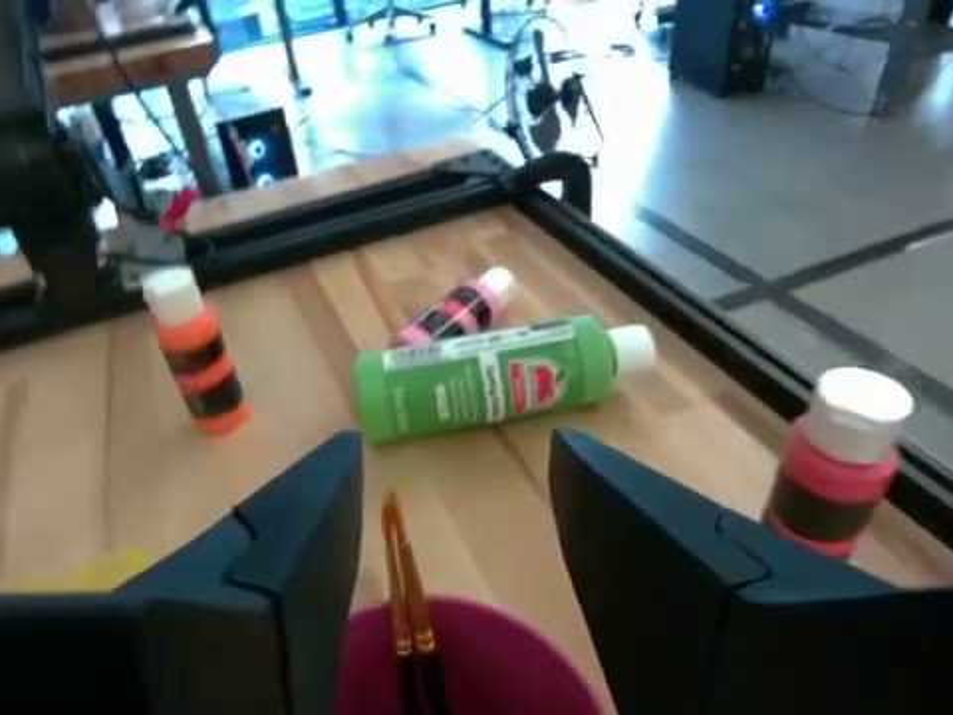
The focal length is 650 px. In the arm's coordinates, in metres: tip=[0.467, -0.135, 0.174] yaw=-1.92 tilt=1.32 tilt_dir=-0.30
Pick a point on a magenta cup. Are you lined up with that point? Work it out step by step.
Magenta cup: pixel (513, 676)
Where the gripper would land if lowered straight down: (499, 627)
Error right in the picture ≈ 0.001 m
Error up in the picture ≈ -0.007 m
Picture right, in the arm's axes = (cos(yaw), sin(yaw)) = (cos(-1.92), sin(-1.92)) = (-0.342, -0.940)
Picture up, in the arm's axes = (-sin(yaw), cos(yaw)) = (0.940, -0.342)
Move = error right · picture right + error up · picture up = 0.001 · (-0.342, -0.940) + (-0.007) · (0.940, -0.342) = (-0.007, 0.001) m
Target = tip + move = (0.467, -0.135) + (-0.007, 0.001) = (0.460, -0.134) m
Length of the move = √((-0.007)² + 0.001²) = 0.007 m
Lined up (within 0.02 m)? 0.007 < 0.02, so yes
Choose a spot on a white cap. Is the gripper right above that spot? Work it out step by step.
White cap: pixel (860, 406)
Where the gripper would land if lowered straight down: (499, 627)
Error right in the picture ≈ 0.126 m
Error up in the picture ≈ 0.084 m
Picture right, in the arm's axes = (cos(yaw), sin(yaw)) = (cos(-1.92), sin(-1.92)) = (-0.342, -0.940)
Picture up, in the arm's axes = (-sin(yaw), cos(yaw)) = (0.940, -0.342)
Move = error right · picture right + error up · picture up = 0.126 · (-0.342, -0.940) + 0.084 · (0.940, -0.342) = (0.036, -0.147) m
Target = tip + move = (0.467, -0.135) + (0.036, -0.147) = (0.503, -0.282) m
Length of the move = √(0.036² + (-0.147)²) = 0.151 m
Lined up (within 0.02 m)? 0.151 ≥ 0.02, so no
